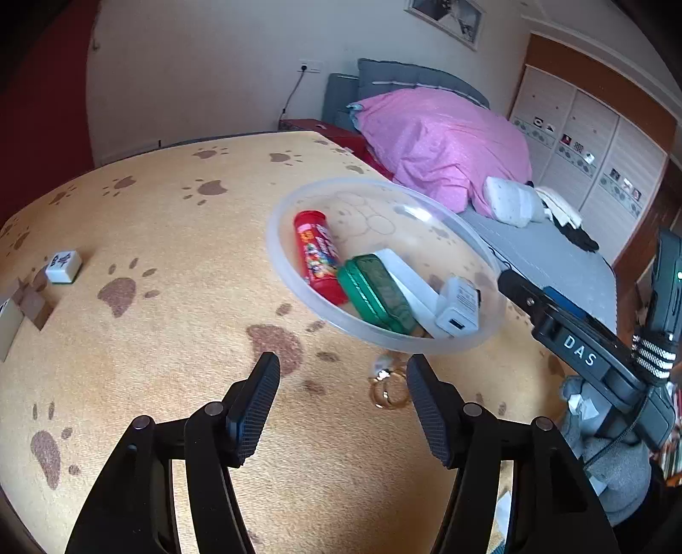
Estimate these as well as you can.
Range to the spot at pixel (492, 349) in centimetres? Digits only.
20.3
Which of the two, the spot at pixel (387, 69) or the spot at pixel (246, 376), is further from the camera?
spot at pixel (387, 69)
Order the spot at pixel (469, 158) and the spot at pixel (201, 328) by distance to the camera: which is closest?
spot at pixel (201, 328)
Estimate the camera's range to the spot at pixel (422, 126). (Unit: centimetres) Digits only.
103.3
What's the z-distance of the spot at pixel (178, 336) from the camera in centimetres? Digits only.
15.4
